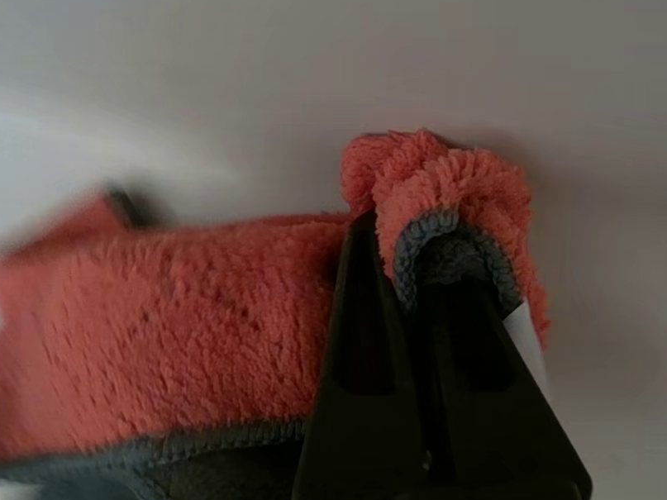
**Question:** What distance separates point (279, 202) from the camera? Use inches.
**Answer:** 6

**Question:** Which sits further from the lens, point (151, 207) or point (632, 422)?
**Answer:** point (151, 207)

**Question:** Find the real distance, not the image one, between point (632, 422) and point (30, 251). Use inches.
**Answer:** 6

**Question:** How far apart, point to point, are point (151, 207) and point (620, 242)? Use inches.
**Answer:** 5

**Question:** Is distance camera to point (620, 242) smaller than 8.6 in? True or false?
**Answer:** true

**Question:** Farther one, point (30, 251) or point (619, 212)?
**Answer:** point (30, 251)

